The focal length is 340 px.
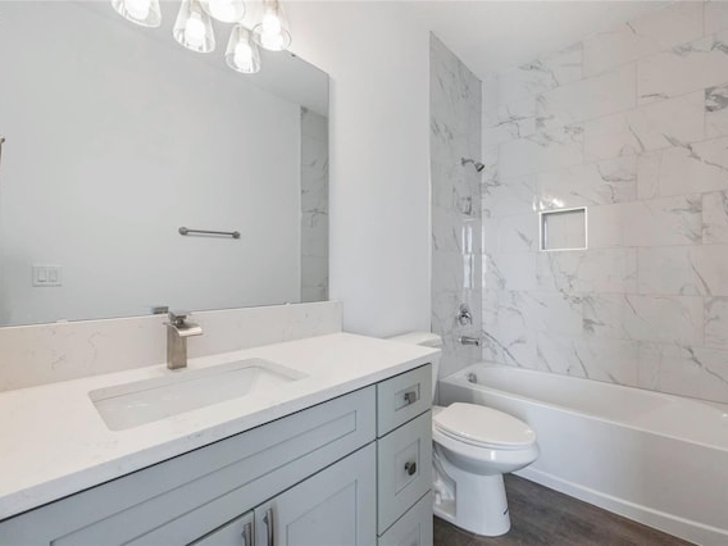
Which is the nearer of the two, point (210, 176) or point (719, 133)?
point (210, 176)

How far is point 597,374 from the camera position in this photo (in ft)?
7.26

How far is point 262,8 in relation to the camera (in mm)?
1318

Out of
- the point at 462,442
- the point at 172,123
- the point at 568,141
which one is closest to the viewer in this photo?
the point at 172,123

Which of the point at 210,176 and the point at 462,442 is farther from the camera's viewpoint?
the point at 462,442

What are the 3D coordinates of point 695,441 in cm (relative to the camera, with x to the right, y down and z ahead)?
(146, 74, 147)

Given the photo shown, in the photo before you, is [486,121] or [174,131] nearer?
[174,131]

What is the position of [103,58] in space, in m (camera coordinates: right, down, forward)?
(-0.73, -0.60, 0.98)

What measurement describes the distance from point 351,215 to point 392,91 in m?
0.81

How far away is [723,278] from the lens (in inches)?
71.6

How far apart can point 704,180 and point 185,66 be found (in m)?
2.61

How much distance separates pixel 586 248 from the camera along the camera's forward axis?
7.46ft

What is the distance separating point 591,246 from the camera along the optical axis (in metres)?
2.25

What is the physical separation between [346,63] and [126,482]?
1.75 metres

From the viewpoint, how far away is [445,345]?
230 centimetres

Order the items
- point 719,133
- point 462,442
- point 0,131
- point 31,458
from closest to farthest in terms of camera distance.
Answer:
point 31,458, point 0,131, point 462,442, point 719,133

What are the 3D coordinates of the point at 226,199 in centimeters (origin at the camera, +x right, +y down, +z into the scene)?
(-49, -26, 125)

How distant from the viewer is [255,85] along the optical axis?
4.35 ft

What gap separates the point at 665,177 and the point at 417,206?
4.88 ft

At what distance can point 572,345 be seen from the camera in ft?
7.61

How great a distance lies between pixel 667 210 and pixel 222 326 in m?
2.48

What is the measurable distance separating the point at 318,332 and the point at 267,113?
0.92m

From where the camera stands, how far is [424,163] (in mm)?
2155
